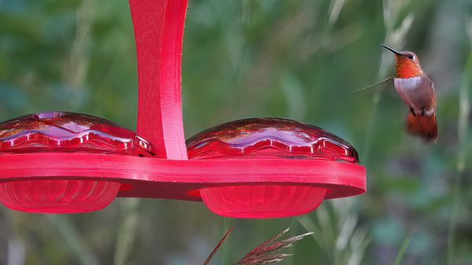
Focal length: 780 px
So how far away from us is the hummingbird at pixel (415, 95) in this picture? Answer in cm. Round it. 53
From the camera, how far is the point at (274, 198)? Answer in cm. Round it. 42
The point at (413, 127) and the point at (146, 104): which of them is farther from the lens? point at (413, 127)
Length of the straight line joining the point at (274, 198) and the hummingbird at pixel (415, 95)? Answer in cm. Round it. 16
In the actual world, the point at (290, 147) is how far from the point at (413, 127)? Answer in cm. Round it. 17
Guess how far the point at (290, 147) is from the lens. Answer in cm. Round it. 40
